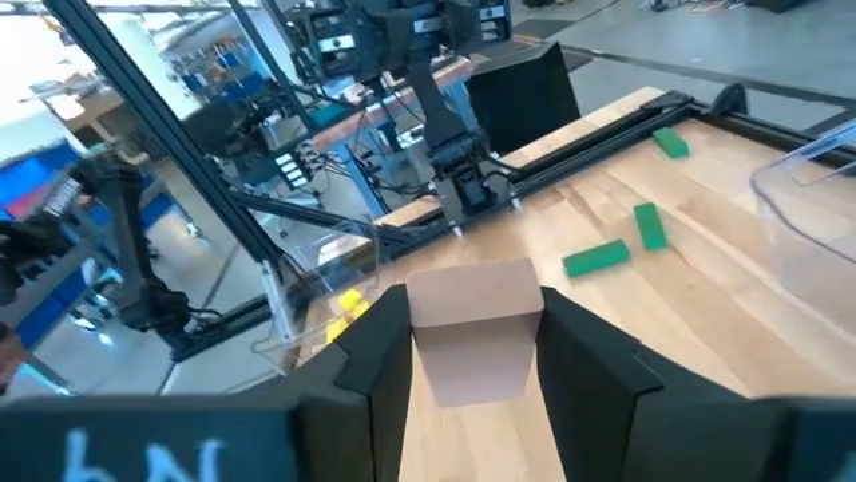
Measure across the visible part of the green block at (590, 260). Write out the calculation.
True size ≈ 7.4 cm
Endpoints: (566, 269), (627, 248)
Size in pixels = √((627 − 566)² + (269 − 248)²) = 65 px
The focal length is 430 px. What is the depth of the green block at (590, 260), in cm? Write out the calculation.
Depth = focal length × true size ÷ size in pixels = 430 × 7.4 ÷ 65 = 49.0 cm
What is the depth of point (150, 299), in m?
0.724
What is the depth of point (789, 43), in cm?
240.5
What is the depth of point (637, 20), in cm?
385.5
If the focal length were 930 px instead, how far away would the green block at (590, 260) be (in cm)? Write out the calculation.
Depth = focal length × true size ÷ size in pixels = 930 × 7.4 ÷ 65 = 105.9 cm
